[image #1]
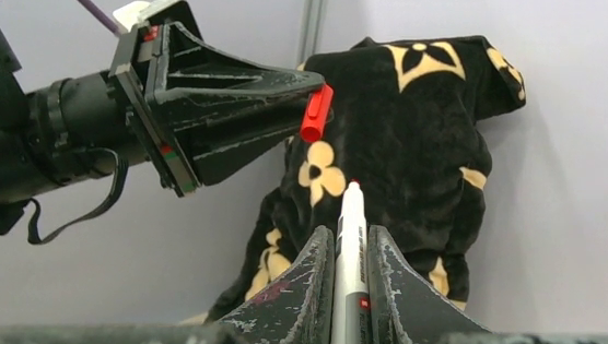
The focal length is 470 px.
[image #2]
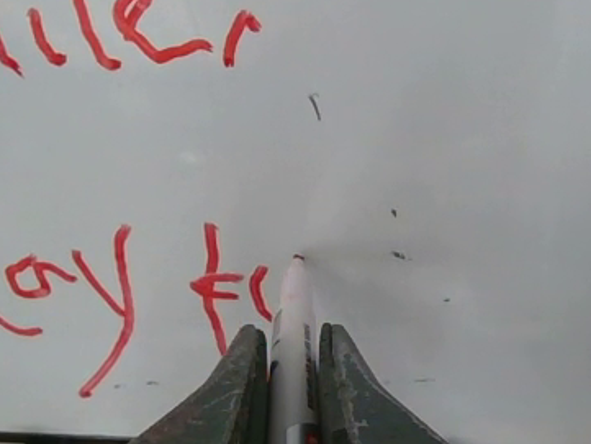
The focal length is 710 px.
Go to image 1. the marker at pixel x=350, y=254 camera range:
5 inches
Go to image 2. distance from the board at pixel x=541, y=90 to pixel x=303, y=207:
3 inches
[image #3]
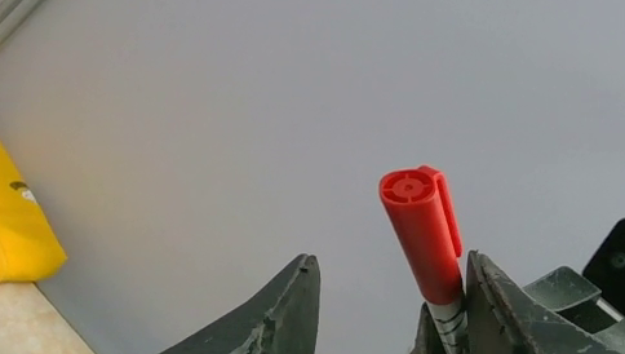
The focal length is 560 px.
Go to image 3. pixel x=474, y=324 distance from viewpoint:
5 inches
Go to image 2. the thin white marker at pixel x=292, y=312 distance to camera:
7 inches
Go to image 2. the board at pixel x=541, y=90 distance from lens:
7 inches
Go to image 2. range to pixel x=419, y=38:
7 inches
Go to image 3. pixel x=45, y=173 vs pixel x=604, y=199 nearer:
pixel x=604, y=199
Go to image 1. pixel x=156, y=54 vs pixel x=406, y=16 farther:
pixel x=406, y=16
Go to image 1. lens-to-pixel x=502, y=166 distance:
30 inches
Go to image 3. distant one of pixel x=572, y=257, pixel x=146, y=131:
pixel x=146, y=131
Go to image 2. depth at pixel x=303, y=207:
8 inches
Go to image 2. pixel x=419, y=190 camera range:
7 inches
